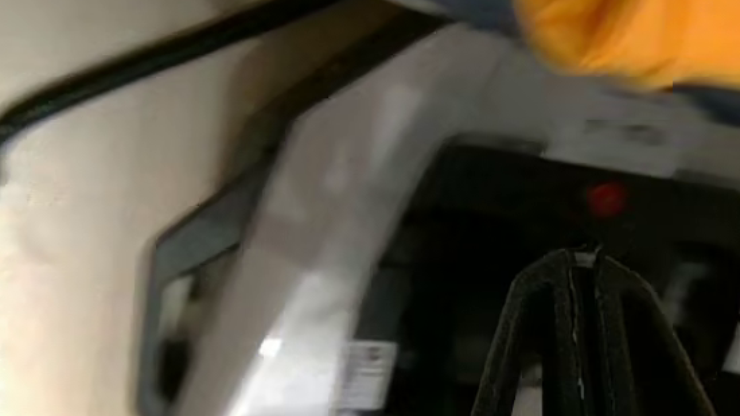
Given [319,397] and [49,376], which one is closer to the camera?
[319,397]

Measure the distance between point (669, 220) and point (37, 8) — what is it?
564mm

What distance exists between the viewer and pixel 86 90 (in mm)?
838

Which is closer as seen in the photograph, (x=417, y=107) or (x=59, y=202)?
(x=417, y=107)

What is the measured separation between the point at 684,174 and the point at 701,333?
0.15 m

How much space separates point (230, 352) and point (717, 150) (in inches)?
16.18

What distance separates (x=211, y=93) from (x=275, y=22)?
8.9cm

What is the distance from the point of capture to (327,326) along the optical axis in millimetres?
658

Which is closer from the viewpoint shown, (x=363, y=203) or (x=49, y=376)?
(x=363, y=203)

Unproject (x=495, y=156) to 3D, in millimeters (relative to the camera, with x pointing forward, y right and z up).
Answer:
(648, 94, 37)

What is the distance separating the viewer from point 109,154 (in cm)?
86.3

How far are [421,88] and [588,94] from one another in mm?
137

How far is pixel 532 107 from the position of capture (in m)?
0.65

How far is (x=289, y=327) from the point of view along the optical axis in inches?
24.92

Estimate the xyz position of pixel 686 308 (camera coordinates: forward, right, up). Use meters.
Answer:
(0.721, 0.273, -0.086)

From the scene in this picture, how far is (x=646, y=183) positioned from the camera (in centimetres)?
67.7

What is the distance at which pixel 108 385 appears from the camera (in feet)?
3.08

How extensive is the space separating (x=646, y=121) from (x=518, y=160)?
0.370 ft

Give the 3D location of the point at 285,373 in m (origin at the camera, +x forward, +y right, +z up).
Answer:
(0.651, -0.061, -0.123)

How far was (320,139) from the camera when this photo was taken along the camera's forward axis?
0.60 m

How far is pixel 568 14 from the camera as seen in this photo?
0.24 metres
